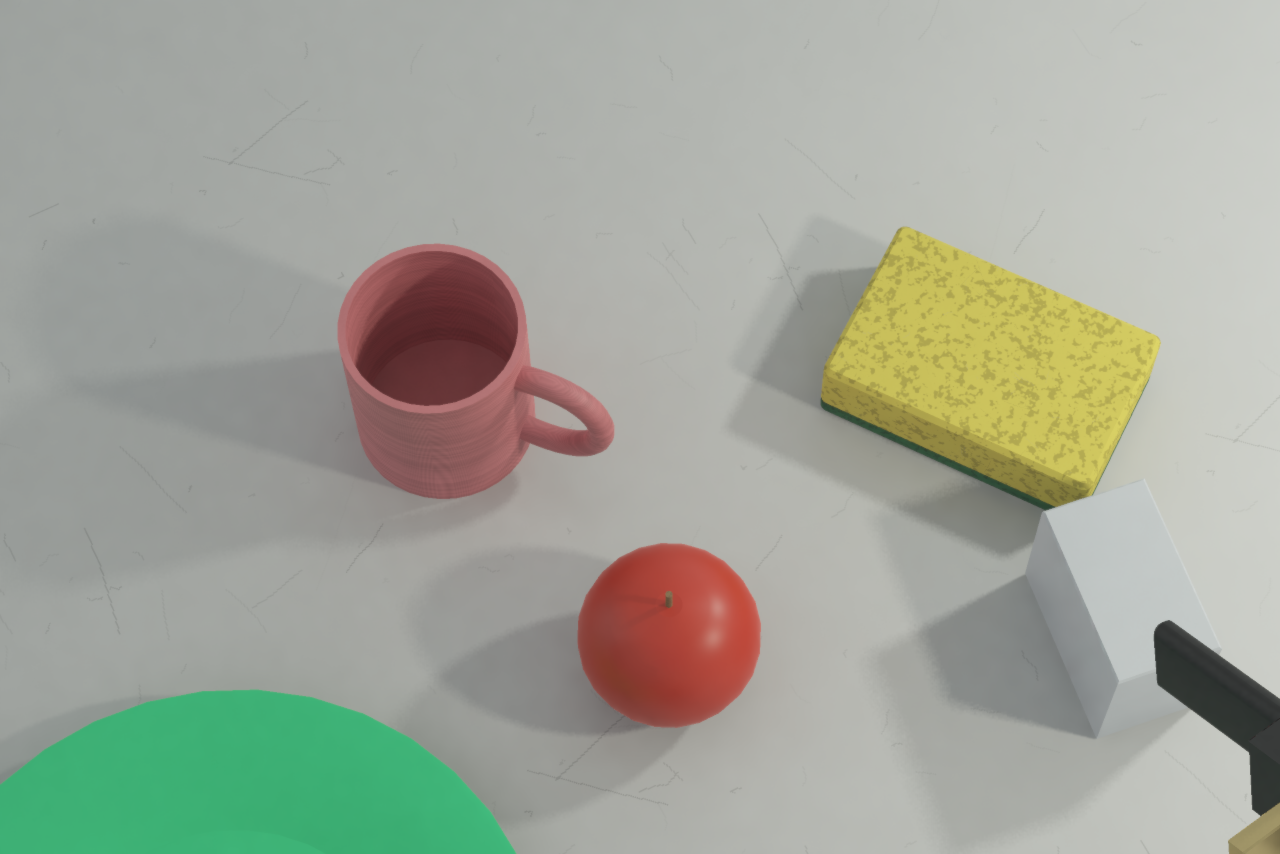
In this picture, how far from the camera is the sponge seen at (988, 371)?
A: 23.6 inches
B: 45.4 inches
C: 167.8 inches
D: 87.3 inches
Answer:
B
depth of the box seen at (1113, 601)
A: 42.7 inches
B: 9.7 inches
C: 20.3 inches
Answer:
A
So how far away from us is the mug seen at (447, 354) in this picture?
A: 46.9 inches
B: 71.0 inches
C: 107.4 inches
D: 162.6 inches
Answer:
A
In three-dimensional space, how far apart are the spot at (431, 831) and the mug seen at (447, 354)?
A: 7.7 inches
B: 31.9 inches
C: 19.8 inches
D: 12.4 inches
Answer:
A
